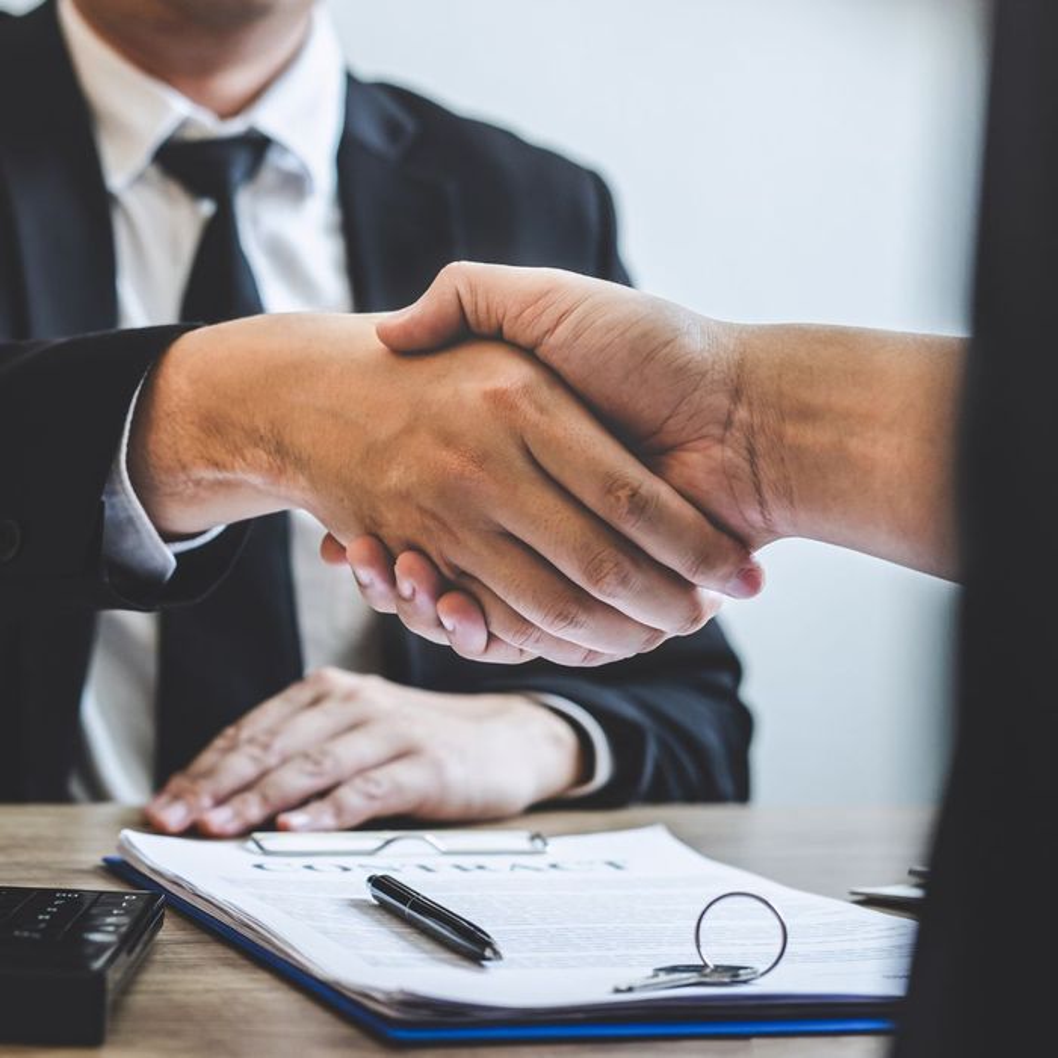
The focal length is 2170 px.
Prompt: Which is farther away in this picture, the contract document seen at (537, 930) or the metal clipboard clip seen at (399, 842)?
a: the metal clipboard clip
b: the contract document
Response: a

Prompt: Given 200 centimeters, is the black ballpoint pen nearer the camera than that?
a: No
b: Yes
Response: b

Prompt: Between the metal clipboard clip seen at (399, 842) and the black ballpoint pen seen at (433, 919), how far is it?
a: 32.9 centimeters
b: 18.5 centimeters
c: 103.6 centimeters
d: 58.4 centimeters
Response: b

